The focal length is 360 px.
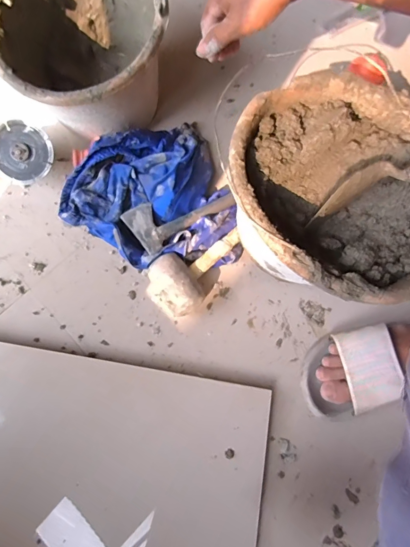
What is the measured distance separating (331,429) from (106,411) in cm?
32.2

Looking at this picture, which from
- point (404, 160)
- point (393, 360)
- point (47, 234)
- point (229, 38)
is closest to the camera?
point (229, 38)

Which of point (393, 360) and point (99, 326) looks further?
point (99, 326)

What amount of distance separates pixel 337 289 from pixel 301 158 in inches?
6.62

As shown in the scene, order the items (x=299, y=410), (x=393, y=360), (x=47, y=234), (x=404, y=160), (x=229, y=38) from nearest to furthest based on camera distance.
(x=229, y=38)
(x=404, y=160)
(x=393, y=360)
(x=299, y=410)
(x=47, y=234)

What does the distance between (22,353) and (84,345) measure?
0.287 ft

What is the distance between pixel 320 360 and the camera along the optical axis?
54.7cm

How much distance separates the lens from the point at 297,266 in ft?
1.255

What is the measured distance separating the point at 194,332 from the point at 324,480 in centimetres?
27.0

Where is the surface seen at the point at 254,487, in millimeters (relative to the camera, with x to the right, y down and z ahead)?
(66, 287, 511)

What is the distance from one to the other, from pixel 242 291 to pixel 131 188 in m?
0.250

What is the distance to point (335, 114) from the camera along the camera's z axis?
418 mm

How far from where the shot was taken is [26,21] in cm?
54.0

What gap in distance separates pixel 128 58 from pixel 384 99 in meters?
0.486

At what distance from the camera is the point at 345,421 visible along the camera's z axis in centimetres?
53.3

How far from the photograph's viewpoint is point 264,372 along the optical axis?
1.841ft

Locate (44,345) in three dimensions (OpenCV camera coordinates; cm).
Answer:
(-25.1, 11.2, 56.7)

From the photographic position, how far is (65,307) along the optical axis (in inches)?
23.02

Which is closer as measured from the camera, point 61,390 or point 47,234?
point 61,390

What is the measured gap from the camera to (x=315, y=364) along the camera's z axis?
0.544 meters

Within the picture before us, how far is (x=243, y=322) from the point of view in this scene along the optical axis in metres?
0.581

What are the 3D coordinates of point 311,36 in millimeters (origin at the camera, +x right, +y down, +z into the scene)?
(224, -501, 741)
